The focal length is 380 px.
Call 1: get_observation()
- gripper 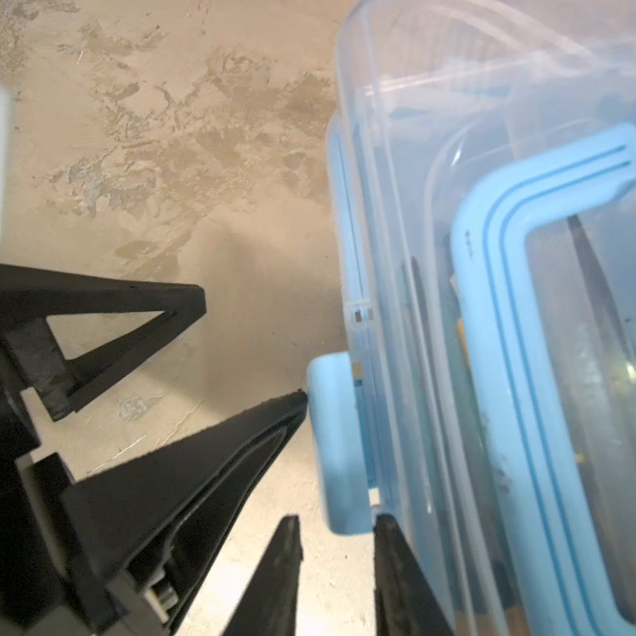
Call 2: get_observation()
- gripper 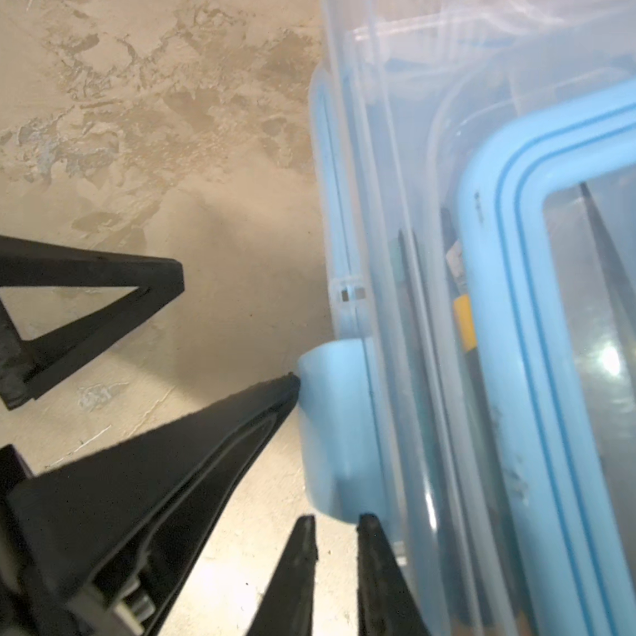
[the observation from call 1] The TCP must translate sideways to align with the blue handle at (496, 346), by 4 cm to the right.
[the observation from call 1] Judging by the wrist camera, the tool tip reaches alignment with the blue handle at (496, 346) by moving up.
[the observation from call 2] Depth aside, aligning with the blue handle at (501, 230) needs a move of 4 cm to the right and 7 cm up.
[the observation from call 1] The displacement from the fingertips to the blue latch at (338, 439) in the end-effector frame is 0 cm to the right, 0 cm up and 4 cm forward.
